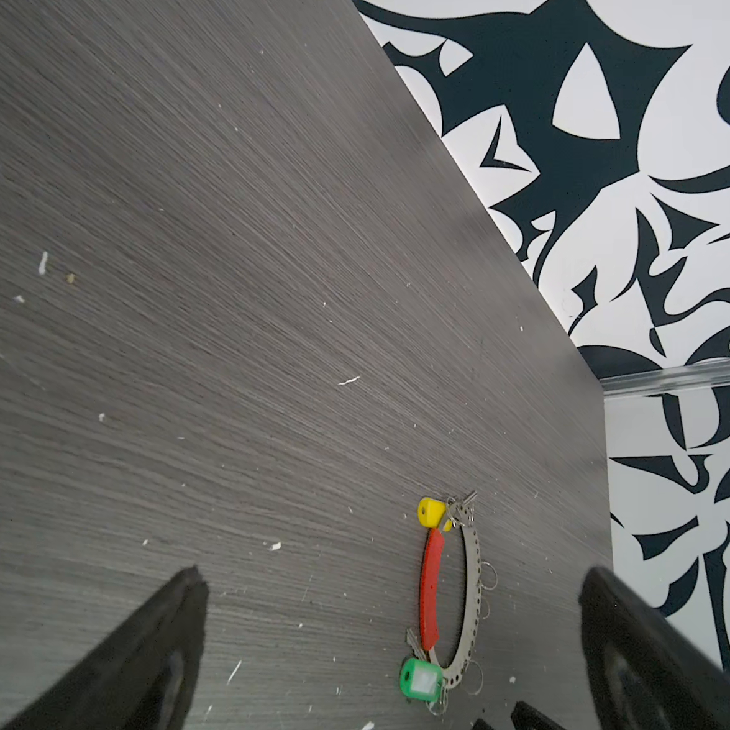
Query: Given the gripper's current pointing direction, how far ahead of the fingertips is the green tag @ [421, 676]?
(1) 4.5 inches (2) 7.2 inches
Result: (1)
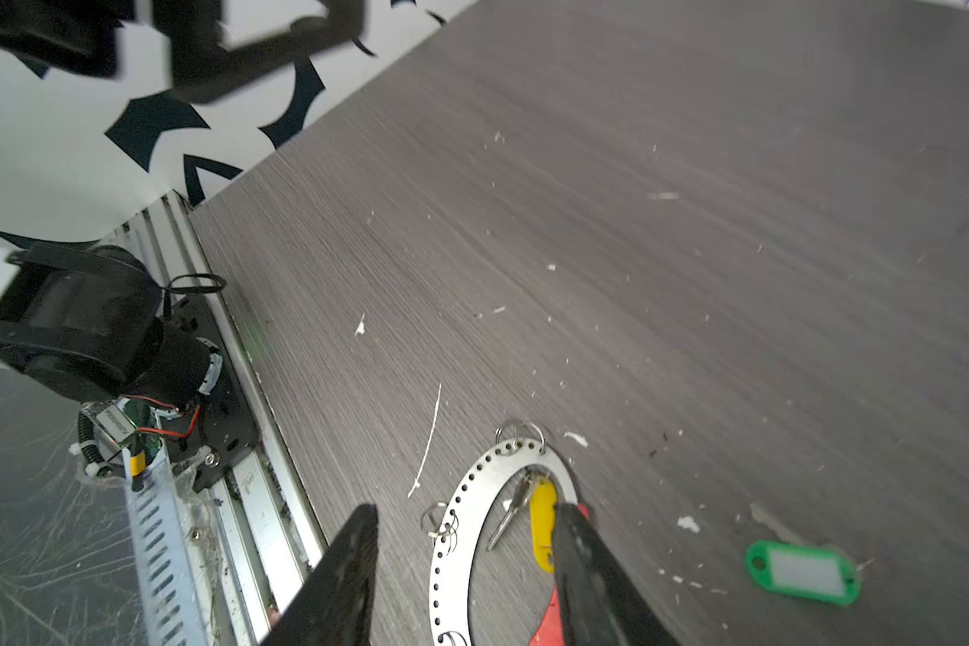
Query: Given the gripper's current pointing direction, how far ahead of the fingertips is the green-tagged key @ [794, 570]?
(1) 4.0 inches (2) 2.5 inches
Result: (2)
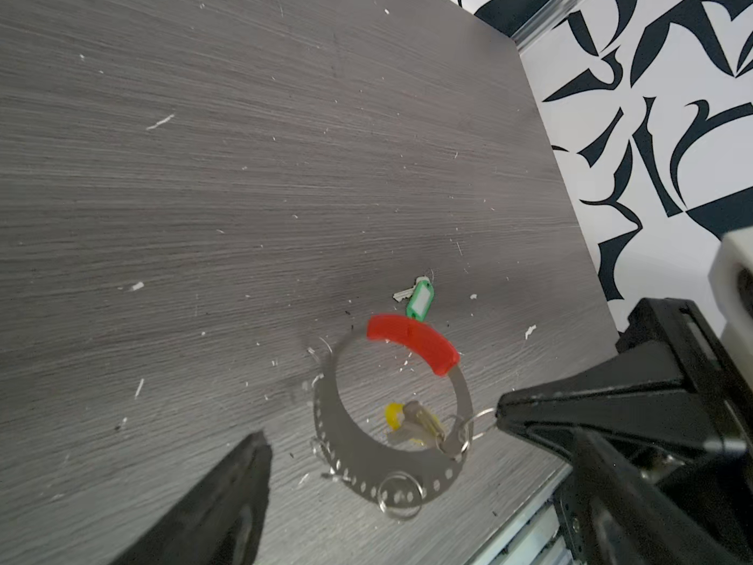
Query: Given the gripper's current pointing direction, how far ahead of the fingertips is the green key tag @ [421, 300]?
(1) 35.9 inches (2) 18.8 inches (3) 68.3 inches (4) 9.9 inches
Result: (4)
